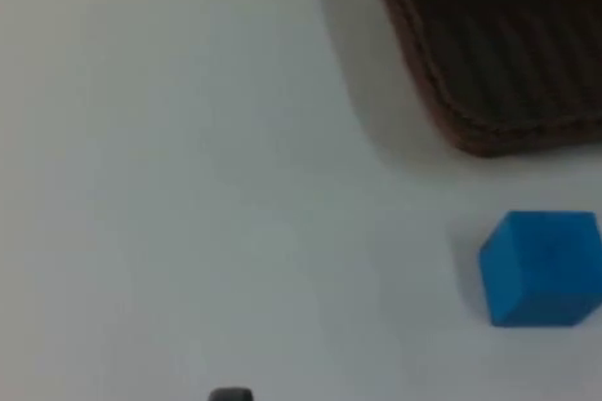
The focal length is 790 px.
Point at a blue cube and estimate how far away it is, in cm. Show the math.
Pixel: (545, 267)
Edge pixels: (547, 212), (547, 326)
Apparent span = 326 − 212 = 114 px
True span ≈ 6.5 cm
Distance from the camera = focal length × true span ÷ apparent span = 790 × 6.5 ÷ 114 = 45.0 cm
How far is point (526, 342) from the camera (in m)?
0.443
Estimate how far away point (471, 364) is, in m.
0.432
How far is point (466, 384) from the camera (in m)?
0.425
